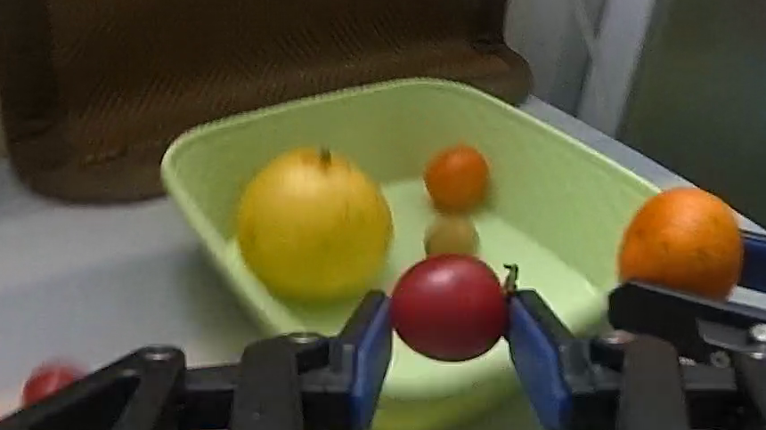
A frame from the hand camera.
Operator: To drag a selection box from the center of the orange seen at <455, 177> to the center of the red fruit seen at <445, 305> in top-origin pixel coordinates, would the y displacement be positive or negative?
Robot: Positive.
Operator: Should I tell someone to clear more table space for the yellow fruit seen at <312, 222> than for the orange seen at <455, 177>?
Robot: Yes.
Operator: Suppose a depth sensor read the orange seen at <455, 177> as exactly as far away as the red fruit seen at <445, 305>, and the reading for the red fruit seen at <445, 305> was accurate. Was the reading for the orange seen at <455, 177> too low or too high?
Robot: Too low.
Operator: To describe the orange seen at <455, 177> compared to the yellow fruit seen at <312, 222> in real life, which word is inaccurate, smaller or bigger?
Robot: Bigger.
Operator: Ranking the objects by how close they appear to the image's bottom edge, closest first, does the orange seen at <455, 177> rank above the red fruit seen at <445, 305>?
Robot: No.
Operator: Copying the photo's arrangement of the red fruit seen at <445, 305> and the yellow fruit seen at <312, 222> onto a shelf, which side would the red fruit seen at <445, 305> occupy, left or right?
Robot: Right.
